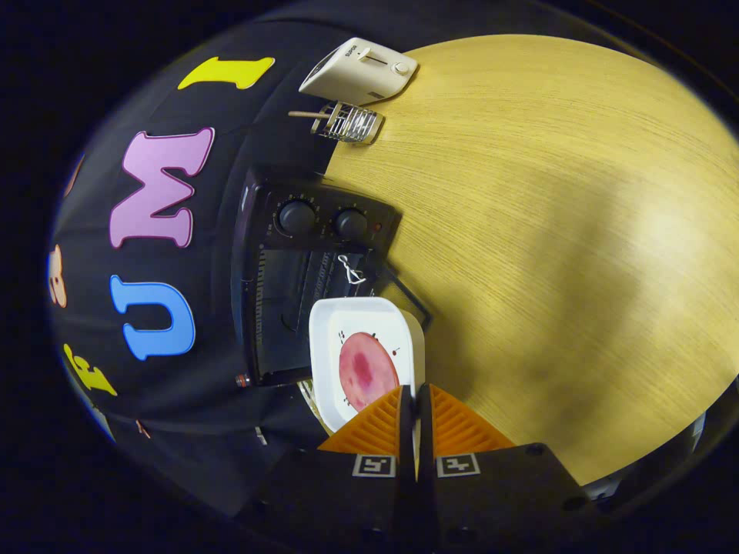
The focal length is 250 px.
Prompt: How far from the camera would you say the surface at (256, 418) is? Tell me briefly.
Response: The depth is 71.4 cm.

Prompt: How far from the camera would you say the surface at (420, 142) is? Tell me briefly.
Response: The depth is 30.2 cm.

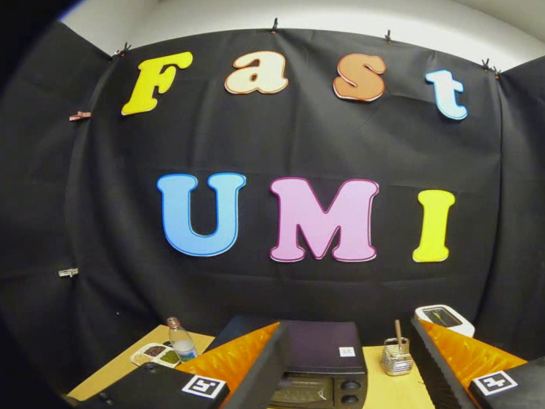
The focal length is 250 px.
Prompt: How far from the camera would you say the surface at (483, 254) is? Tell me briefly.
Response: The depth is 72.1 cm.

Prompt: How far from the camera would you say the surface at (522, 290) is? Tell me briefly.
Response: The depth is 59.9 cm.

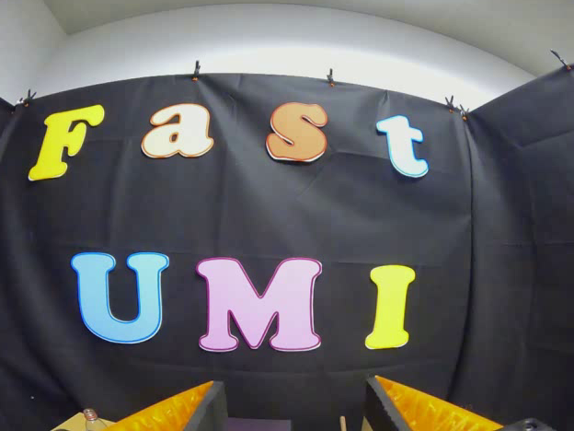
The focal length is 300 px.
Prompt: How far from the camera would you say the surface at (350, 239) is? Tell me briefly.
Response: The depth is 91.6 cm.

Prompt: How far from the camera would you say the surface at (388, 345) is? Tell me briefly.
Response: The depth is 84.3 cm.

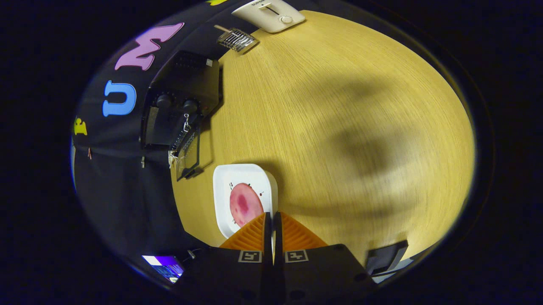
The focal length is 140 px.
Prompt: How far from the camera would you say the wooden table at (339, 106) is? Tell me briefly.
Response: The depth is 15.4 cm.

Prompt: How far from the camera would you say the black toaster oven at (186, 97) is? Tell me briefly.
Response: The depth is 23.7 cm.

